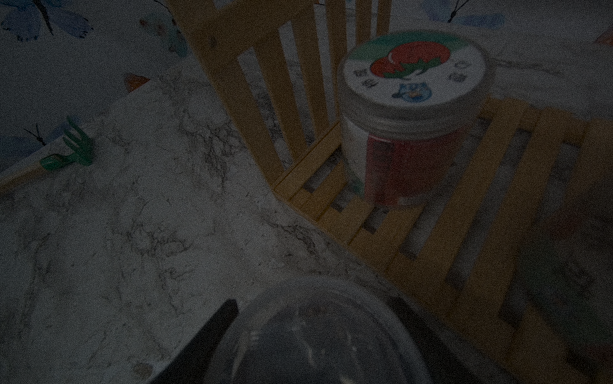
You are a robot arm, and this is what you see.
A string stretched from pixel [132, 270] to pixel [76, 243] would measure 0.096 m.
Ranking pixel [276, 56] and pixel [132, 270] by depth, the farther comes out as pixel [132, 270].
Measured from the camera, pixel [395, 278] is 0.148 m away.
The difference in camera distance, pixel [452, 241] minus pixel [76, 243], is -0.090 m.
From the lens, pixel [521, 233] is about 0.146 m away.
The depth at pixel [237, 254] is 0.198 m.
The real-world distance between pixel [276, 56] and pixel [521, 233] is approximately 0.203 m.
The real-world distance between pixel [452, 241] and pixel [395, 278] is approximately 0.048 m.
